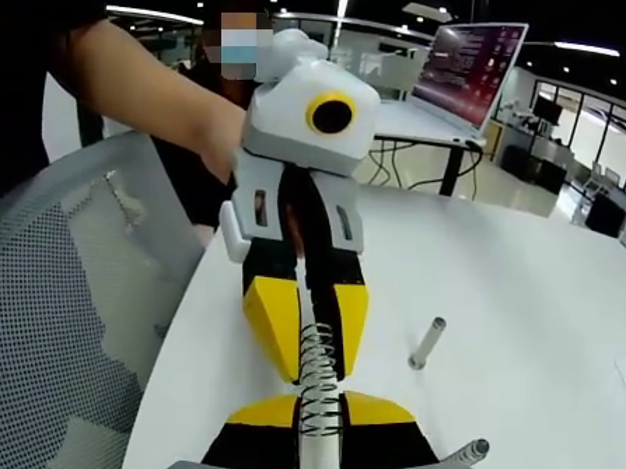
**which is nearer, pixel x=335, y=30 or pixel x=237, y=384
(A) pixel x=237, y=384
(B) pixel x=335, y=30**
(A)

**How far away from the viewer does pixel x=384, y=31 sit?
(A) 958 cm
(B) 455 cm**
(B)

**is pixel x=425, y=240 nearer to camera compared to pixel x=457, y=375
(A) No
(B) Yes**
(A)

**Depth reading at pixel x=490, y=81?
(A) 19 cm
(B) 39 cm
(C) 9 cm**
(B)

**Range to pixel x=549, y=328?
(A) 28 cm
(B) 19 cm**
(A)

